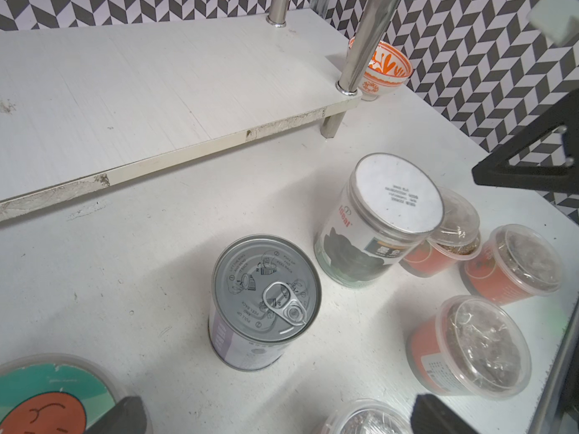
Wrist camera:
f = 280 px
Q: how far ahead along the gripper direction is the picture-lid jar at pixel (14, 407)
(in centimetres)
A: About 1.7 cm, forward only.
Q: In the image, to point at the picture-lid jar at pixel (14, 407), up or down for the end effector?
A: Direction: down.
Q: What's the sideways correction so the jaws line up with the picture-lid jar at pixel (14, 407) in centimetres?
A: My estimate is 11.0 cm left.
